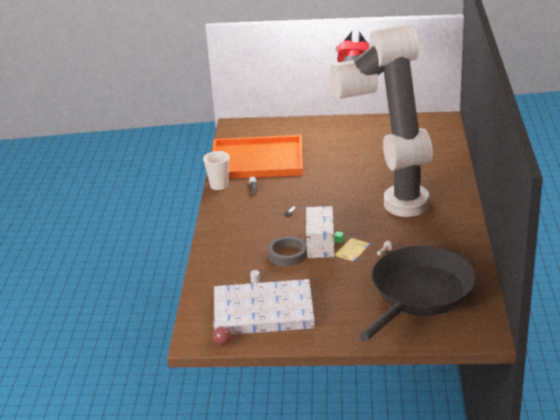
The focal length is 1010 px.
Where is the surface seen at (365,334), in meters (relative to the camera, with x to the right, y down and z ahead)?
(0.179, 0.262, 2.123)

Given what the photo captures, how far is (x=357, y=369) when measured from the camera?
335.0 cm

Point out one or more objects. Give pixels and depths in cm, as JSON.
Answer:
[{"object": "box", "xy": [319, 232], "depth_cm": 246.2}]

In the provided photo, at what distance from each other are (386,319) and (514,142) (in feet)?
1.528

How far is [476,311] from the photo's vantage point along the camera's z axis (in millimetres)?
2284

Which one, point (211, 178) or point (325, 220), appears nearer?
point (325, 220)

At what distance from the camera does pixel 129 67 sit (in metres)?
4.769

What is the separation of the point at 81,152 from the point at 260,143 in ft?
6.393

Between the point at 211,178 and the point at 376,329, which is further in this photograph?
the point at 211,178

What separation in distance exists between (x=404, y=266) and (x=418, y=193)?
0.910 feet

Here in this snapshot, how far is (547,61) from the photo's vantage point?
194.13 inches

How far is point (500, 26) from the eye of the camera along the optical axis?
481.3 cm

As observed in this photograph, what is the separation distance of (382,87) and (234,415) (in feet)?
3.701

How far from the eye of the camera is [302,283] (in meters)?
2.368

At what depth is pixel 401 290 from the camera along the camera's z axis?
2.356 metres

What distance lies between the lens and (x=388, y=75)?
8.301ft

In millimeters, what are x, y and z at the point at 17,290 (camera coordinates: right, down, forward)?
(-999, 308, 3838)

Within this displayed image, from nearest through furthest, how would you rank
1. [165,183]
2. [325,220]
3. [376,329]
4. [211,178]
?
1. [376,329]
2. [325,220]
3. [211,178]
4. [165,183]
